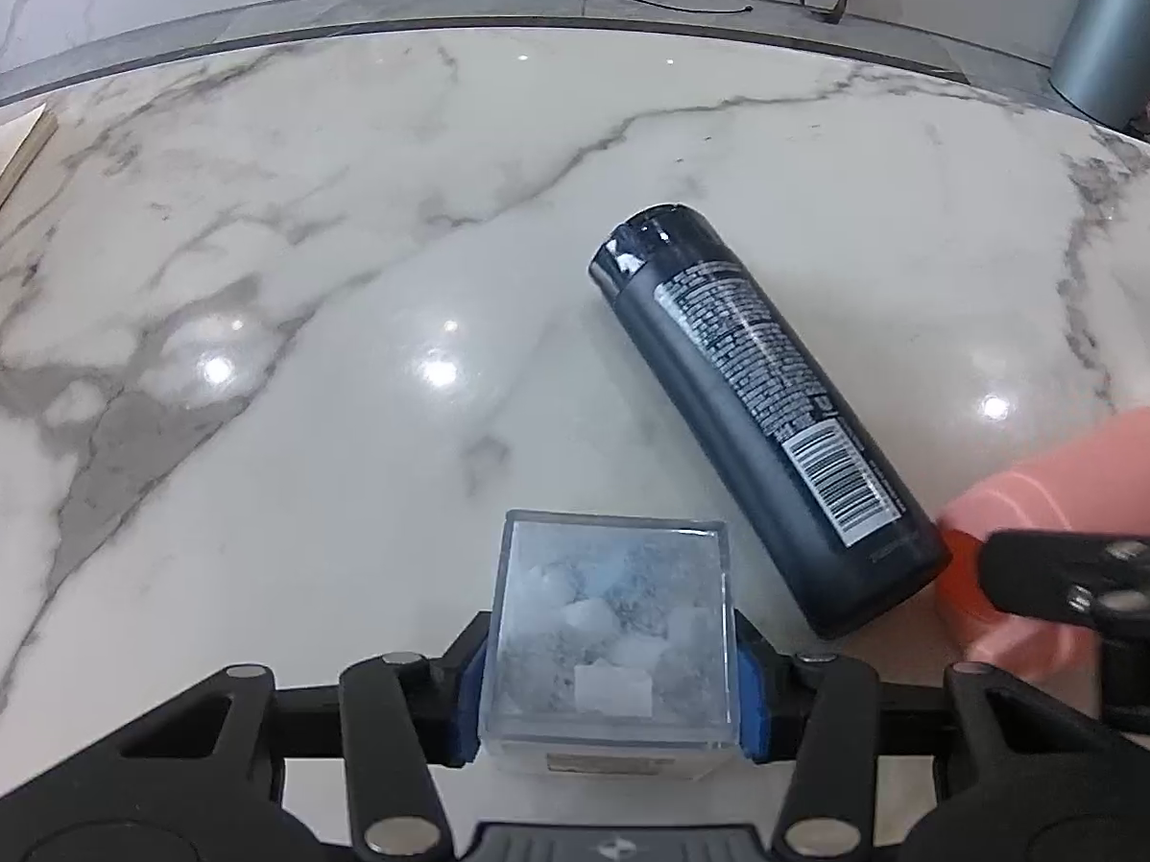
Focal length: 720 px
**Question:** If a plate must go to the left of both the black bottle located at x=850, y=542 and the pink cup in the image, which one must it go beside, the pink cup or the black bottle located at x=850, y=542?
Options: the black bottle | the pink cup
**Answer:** the black bottle

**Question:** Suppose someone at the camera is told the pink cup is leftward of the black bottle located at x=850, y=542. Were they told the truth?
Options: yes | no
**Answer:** no

